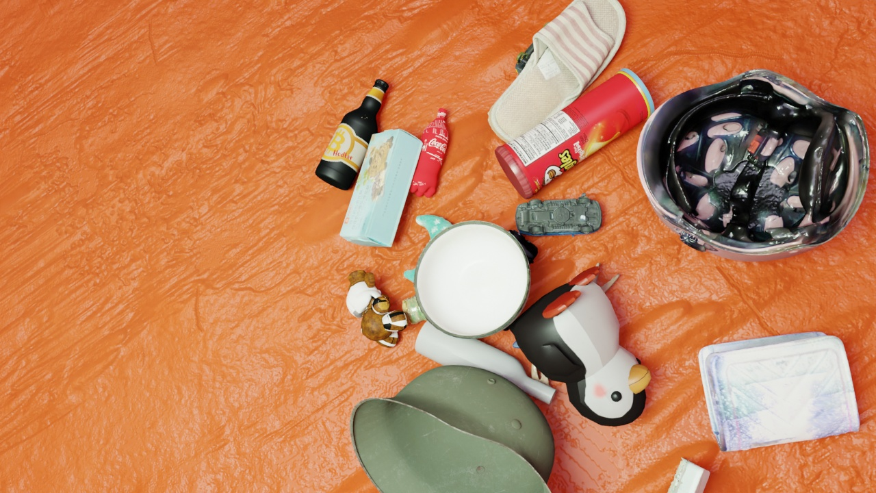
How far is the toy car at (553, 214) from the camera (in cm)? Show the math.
Edges: (515, 219), (601, 212)
True size ≈ 12.3 cm
Apparent size = √((601 - 515)² + (219 - 212)²) = 86 px
Focal length ≈ 630 px
Depth = focal length × true size / apparent size = 630 × 12.3 / 86 = 90.1 cm
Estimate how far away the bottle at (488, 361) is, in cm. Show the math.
Edges: (416, 339), (555, 390)
True size ≈ 20.0 cm
Apparent size = √((555 - 416)² + (390 - 339)²) = 148 px
Depth = focal length × true size / apparent size = 630 × 20.0 / 148 = 85.1 cm
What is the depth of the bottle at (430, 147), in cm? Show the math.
Edges: (443, 107), (423, 196)
True size ≈ 13.8 cm
Apparent size = √((443 - 423)² + (196 - 107)²) = 91 px
Depth = focal length × true size / apparent size = 630 × 13.8 / 91 = 95.5 cm
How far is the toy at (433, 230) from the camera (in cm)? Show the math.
Edges: (444, 218), (404, 276)
True size ≈ 10.5 cm
Apparent size = √((444 - 404)² + (276 - 218)²) = 70 px
Depth = focal length × true size / apparent size = 630 × 10.5 / 70 = 94.5 cm
